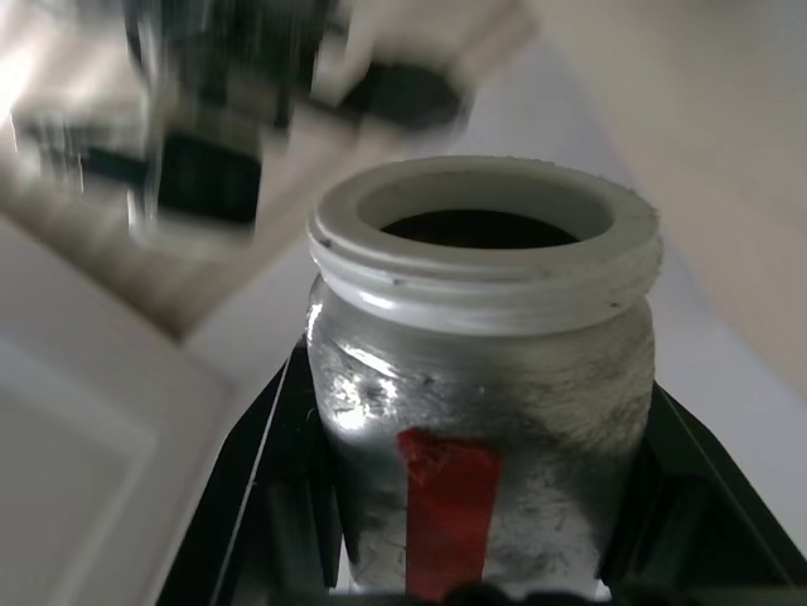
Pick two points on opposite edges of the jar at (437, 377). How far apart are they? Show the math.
Real span: about 4.3 cm
Edges: (314, 376), (652, 380)
Apparent span = sqrt((652 - 314)^2 + (380 - 376)^2) = 338 px
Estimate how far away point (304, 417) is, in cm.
6.9
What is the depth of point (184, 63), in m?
0.17
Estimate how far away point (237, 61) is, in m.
0.17
